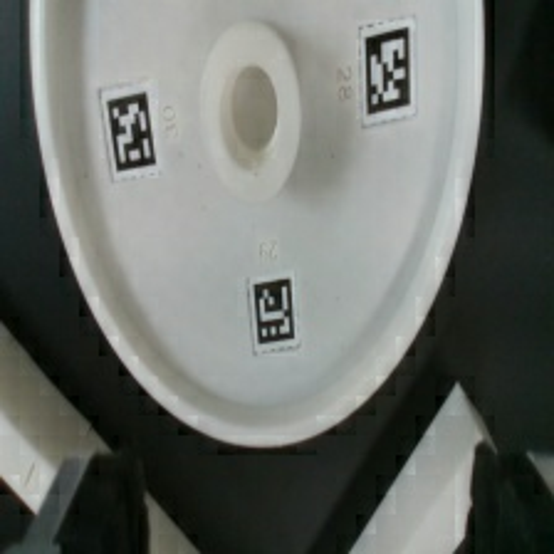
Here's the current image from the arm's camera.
Q1. How far into the scene is the disc located at (236, 248), counting from the camera? Use mm.
A1. That's 205 mm.

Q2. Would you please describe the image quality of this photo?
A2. The photo is low in resolution and somewhat soft, with blocky artifacts along some edges.

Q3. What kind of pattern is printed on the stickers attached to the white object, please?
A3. Black and white square-grid codes

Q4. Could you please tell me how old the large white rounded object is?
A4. I'm sorry, but its age can't be told from the photo.

